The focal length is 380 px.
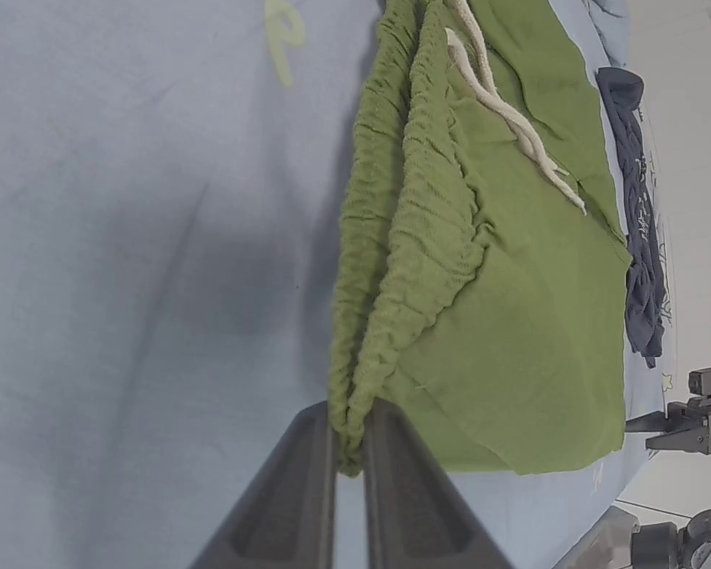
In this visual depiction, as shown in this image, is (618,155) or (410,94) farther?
(618,155)

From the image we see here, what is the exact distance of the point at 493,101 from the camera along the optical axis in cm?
16.8

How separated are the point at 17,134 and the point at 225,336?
79 millimetres

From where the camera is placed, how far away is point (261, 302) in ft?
0.38

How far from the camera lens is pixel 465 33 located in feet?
0.52

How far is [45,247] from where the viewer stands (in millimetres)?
75

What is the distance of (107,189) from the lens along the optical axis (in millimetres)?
85

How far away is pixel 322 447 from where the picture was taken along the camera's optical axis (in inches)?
3.18

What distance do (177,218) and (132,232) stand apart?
13 millimetres

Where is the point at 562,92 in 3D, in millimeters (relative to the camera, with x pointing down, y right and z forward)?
(-148, 169, 254)

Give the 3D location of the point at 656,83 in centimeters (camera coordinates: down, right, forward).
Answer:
(-64.3, 105.0, 95.9)

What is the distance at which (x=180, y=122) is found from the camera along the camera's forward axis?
0.10m

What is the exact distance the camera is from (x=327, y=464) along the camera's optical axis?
7.6 cm

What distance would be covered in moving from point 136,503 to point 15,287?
0.07m

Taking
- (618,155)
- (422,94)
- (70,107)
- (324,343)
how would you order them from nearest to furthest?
1. (70,107)
2. (422,94)
3. (324,343)
4. (618,155)

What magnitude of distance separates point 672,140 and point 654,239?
49.3 cm

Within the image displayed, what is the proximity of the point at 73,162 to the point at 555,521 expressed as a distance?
0.41 m

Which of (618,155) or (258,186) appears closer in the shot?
(258,186)

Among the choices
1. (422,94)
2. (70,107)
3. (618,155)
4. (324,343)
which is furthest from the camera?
(618,155)

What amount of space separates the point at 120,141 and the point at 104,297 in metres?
0.04

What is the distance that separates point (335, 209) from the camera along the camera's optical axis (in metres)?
0.14

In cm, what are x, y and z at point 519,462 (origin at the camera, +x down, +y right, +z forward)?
(9.1, 8.1, 17.6)

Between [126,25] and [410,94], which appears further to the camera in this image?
[410,94]
